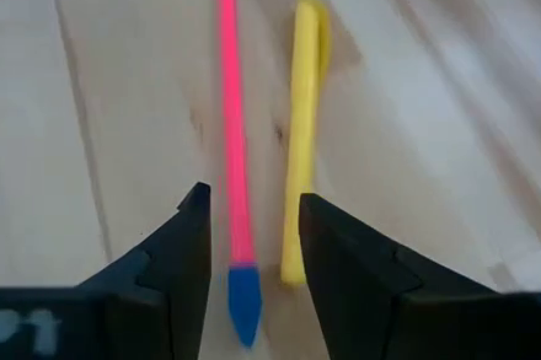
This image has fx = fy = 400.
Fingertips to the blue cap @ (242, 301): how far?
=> About 3.9 cm straight-line.
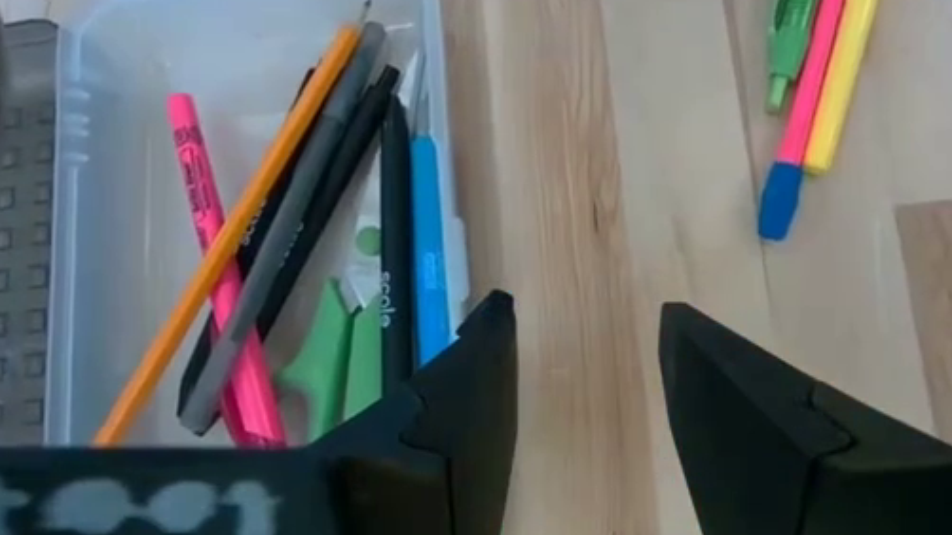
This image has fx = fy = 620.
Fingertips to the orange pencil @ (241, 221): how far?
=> About 14.6 cm straight-line.
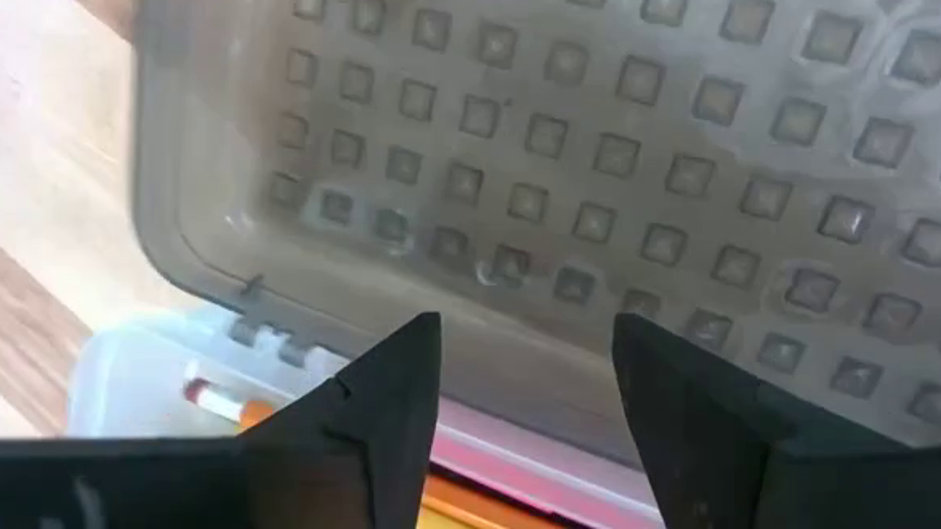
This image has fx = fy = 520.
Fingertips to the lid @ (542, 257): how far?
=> About 3.1 cm straight-line.
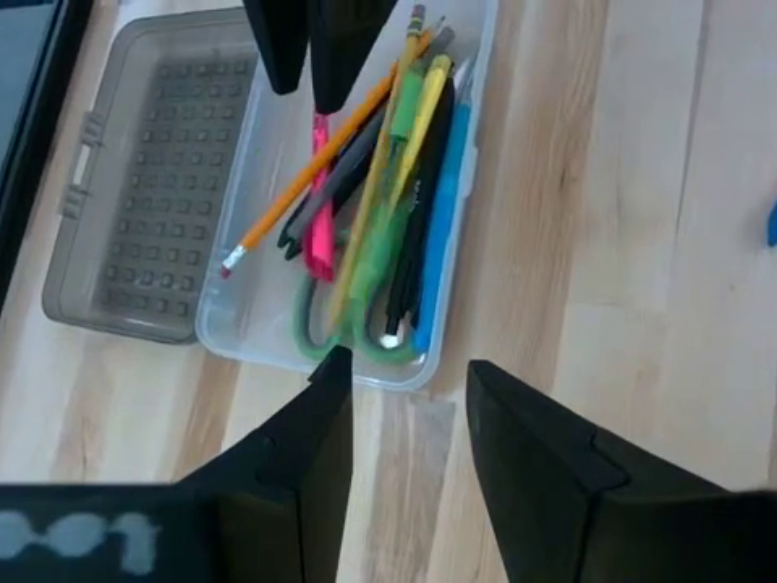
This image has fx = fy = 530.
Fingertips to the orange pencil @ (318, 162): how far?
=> About 20.5 cm straight-line.
